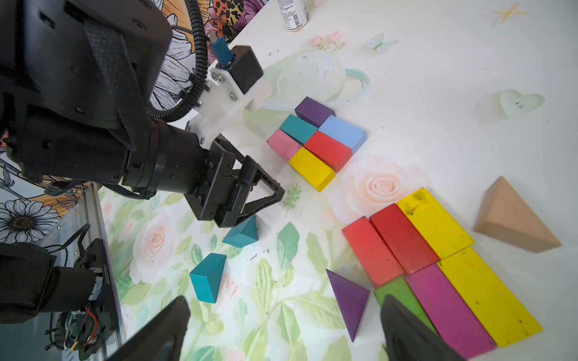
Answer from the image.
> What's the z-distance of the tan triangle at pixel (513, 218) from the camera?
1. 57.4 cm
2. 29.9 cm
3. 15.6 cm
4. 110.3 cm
3. 15.6 cm
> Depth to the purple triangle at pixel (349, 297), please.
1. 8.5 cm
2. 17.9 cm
2. 17.9 cm
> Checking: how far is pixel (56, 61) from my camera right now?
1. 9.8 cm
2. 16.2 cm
1. 9.8 cm
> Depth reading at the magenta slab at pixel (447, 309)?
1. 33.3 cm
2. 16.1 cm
2. 16.1 cm
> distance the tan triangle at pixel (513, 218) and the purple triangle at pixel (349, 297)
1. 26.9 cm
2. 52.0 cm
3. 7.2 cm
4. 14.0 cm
4. 14.0 cm
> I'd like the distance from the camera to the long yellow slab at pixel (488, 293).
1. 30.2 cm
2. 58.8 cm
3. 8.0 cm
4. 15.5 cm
4. 15.5 cm
